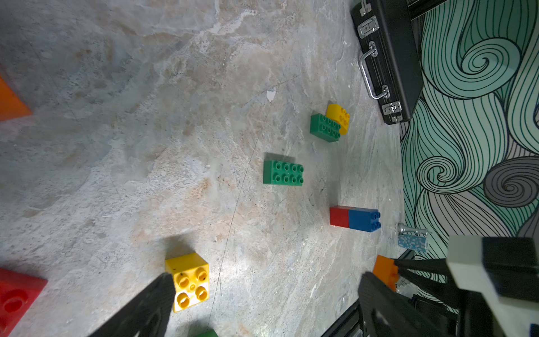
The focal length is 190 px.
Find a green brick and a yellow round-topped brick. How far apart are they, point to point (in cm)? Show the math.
Green brick: pixel (281, 172), depth: about 27.2 cm
Yellow round-topped brick: pixel (335, 113), depth: about 37.2 cm
Difference across the image: about 15.9 cm
Depth difference = 37.2 - 27.2 = 10.0 cm
Distance = sqrt(difference across the image^2 + depth difference^2) = sqrt(15.9^2 + 10.0^2) = 18.8 cm
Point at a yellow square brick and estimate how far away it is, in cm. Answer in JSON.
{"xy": [188, 268], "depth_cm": 17.5}
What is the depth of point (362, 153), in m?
0.47
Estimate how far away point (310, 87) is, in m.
0.35
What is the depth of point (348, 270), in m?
0.41
